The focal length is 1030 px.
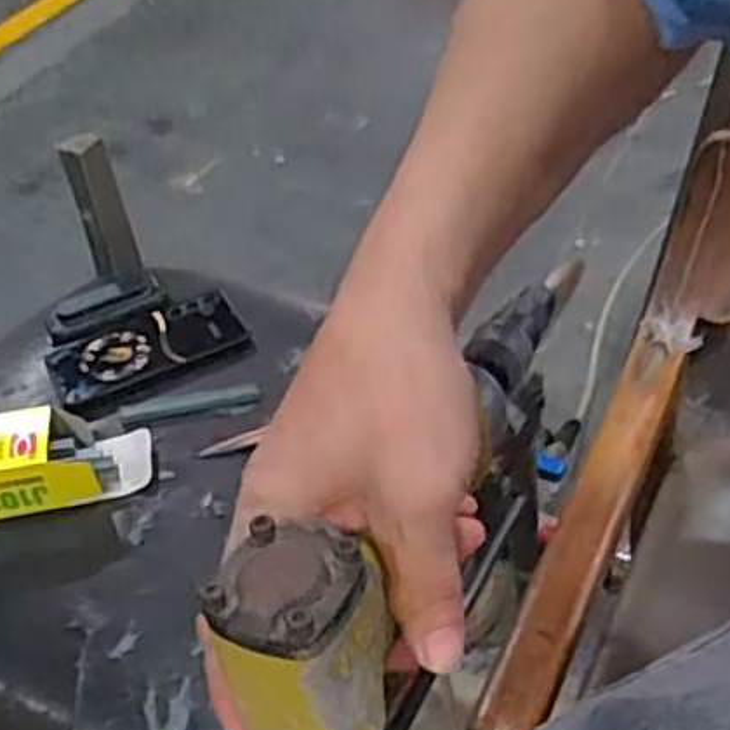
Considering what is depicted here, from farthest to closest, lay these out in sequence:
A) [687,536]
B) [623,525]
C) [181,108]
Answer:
1. [181,108]
2. [687,536]
3. [623,525]

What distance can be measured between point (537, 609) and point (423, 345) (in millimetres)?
273

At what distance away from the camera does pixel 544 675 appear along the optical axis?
542 millimetres

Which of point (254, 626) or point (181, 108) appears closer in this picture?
point (254, 626)

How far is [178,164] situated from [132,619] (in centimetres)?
154.9

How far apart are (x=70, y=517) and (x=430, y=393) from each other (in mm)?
474

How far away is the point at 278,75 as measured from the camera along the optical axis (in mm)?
2405

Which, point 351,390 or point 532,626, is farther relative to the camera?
point 532,626

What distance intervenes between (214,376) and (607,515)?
1.160ft

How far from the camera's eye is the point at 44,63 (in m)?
2.54

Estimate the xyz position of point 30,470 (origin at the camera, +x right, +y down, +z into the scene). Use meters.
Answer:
(-0.240, 0.076, 0.723)

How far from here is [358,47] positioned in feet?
8.25

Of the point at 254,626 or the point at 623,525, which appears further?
the point at 623,525

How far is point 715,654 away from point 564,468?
73.3 centimetres

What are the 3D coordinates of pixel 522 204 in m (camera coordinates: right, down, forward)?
(0.059, -0.060, 0.396)

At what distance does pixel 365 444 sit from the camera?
0.34m

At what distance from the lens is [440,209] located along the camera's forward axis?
0.37 meters

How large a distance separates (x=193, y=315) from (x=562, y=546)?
410 mm

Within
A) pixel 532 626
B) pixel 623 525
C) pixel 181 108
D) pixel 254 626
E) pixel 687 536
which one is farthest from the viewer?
pixel 181 108

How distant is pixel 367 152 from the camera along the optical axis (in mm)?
2109

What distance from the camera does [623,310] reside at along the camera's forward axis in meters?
1.51

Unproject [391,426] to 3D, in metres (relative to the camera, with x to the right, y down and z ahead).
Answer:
(0.009, 0.021, 0.339)

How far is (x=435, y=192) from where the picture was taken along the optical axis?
37.5 centimetres
